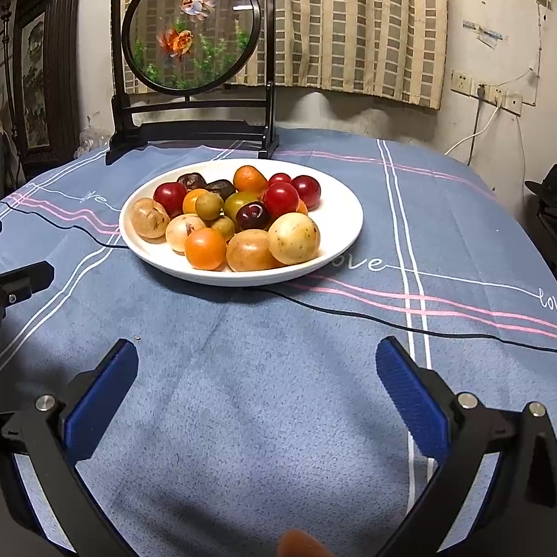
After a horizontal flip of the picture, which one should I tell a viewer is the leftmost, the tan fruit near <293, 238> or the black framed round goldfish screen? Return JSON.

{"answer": "the tan fruit"}

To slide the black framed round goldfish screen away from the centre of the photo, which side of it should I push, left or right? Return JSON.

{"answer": "right"}

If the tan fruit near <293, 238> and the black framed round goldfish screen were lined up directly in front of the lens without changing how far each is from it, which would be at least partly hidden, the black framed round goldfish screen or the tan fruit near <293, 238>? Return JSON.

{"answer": "the black framed round goldfish screen"}

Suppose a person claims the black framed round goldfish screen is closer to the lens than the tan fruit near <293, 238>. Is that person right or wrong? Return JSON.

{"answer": "wrong"}

